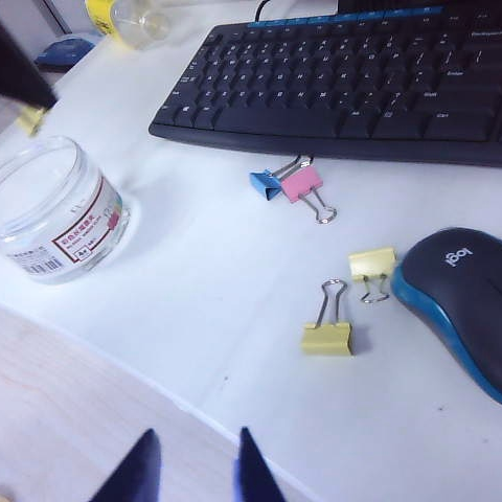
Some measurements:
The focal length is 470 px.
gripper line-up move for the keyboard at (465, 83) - 0.145m right; 0.012m up
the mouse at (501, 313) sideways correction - 0.115m right
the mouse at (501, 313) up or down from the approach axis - down
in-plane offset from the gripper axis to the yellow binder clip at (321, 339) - 0.046m right; 0.090m down
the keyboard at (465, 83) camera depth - 0.307m
